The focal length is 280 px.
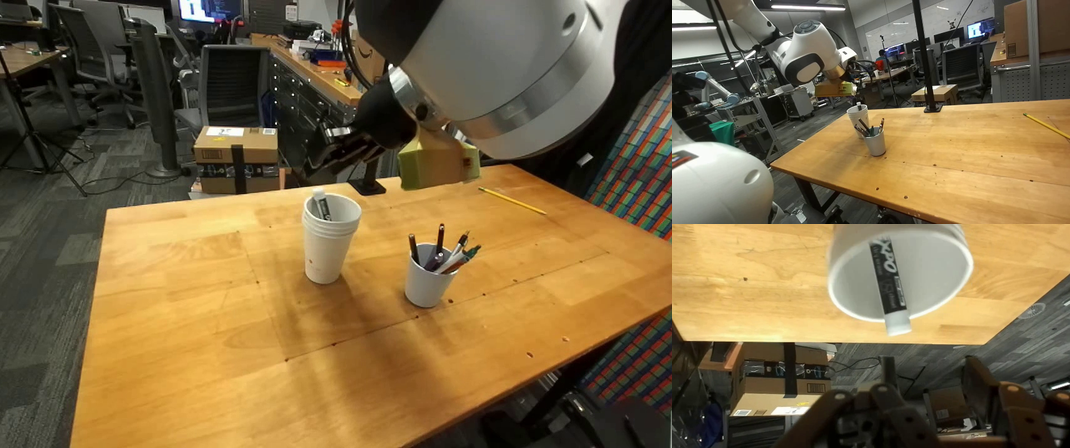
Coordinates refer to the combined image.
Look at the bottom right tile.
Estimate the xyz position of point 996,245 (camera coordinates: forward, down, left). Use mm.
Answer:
(347, -114, -157)

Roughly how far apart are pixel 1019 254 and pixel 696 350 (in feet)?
6.141

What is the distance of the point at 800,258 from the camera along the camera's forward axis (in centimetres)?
32.3

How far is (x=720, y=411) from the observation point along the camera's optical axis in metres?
2.589

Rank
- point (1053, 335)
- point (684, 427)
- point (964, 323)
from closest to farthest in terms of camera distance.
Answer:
1. point (964, 323)
2. point (684, 427)
3. point (1053, 335)

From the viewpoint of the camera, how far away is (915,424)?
0.306 ft

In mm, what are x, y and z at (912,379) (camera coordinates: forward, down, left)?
(3229, 504, -479)

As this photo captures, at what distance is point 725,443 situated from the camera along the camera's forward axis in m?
1.918

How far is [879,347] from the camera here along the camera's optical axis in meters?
2.423

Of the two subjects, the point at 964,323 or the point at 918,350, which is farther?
the point at 918,350

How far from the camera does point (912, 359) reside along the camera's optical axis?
2.751 m

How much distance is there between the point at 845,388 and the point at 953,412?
1389mm

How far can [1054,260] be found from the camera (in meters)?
0.384

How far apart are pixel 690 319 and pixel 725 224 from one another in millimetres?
178

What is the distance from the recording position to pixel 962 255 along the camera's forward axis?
16.4 centimetres

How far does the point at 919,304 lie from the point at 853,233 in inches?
3.02

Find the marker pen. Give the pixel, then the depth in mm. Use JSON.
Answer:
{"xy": [890, 283], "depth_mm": 183}

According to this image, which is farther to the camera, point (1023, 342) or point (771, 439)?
point (1023, 342)
